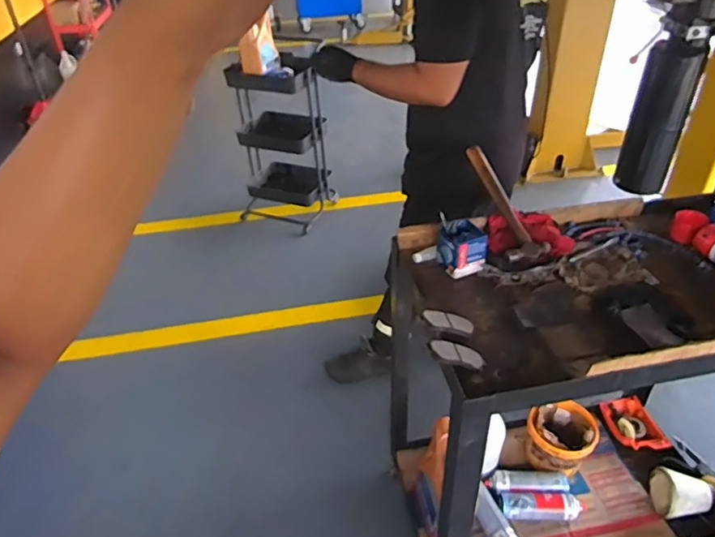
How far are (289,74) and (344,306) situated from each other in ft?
3.137

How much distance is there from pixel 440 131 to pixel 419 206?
20.3 cm

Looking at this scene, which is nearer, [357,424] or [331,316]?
[357,424]

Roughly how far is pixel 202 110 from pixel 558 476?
1995 millimetres

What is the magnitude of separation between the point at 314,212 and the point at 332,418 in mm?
1082

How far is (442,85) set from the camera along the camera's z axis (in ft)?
3.895

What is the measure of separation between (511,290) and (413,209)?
47.9 cm

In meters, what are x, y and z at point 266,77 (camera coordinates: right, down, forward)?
(-0.367, -0.769, 2.165)

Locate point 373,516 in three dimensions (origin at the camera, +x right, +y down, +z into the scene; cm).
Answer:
(4.4, 68.4, 149.9)

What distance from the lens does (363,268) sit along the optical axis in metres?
2.486

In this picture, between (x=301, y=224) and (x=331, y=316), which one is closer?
(x=331, y=316)

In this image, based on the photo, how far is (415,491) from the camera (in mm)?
1414

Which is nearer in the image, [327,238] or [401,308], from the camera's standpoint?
[401,308]

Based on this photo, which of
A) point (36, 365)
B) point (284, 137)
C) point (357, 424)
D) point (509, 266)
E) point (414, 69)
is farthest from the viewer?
point (284, 137)

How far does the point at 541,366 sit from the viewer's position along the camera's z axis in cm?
91.5

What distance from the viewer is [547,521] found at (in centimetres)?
137.9

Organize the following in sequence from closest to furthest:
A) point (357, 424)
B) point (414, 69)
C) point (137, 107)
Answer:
point (137, 107) < point (414, 69) < point (357, 424)

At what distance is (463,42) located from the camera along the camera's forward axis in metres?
1.142

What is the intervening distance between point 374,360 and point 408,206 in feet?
1.835

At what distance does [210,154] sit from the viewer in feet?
8.081

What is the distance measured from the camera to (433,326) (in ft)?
2.989

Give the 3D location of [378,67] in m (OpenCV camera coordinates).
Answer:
(0.048, -0.470, 1.257)

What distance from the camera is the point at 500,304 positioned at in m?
1.017
